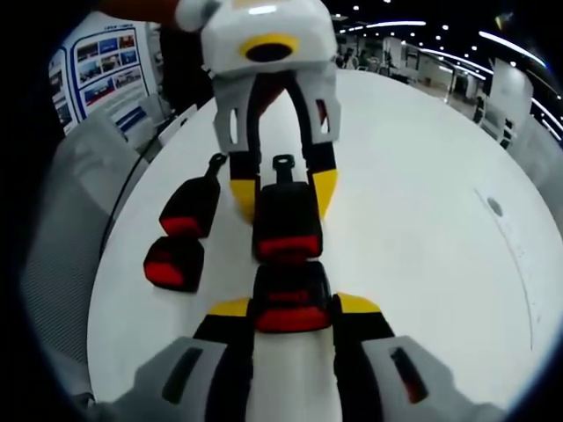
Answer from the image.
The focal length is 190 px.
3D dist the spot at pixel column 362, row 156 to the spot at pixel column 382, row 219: 0.11 meters.
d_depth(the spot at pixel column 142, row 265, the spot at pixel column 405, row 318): 0.05 meters.
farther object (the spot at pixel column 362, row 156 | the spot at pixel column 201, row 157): The spot at pixel column 201, row 157.
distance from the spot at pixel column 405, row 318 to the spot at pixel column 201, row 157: 0.33 meters.
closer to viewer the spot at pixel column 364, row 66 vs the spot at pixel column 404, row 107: The spot at pixel column 404, row 107.
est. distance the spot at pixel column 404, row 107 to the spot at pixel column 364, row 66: 5.04 meters.
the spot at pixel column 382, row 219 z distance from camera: 0.16 meters.
